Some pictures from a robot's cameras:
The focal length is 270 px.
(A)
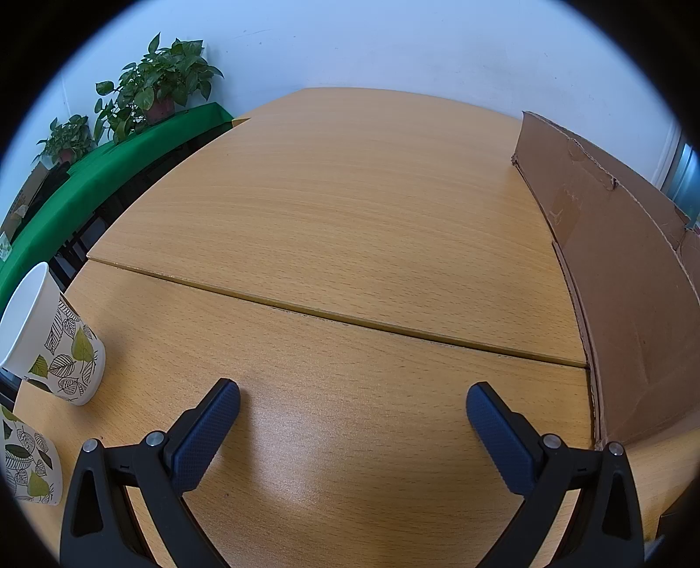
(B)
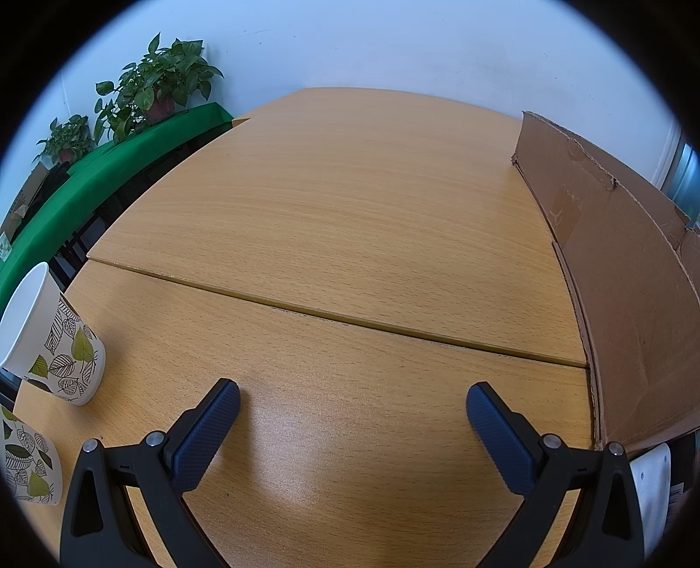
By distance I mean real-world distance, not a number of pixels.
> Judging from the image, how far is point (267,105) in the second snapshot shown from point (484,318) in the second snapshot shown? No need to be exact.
About 24 inches.
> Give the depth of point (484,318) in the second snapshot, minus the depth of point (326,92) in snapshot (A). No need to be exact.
-15 inches.
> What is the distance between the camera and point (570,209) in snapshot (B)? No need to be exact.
About 6 inches.
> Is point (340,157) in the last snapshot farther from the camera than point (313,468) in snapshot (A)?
Yes.
